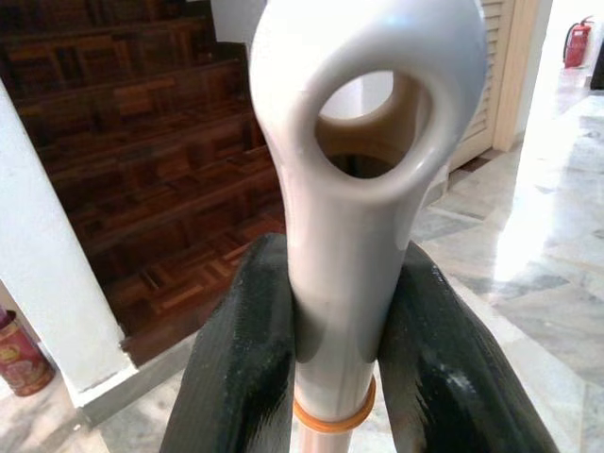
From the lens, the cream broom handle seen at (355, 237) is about 5.9 cm away.
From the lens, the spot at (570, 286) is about 119.7 cm away.
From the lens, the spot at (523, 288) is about 120.4 cm away.
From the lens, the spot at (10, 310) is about 99.5 cm away.
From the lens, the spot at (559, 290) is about 118.8 cm away.
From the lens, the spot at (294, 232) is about 6.4 cm away.
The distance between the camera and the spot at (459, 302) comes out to 7.0 cm.
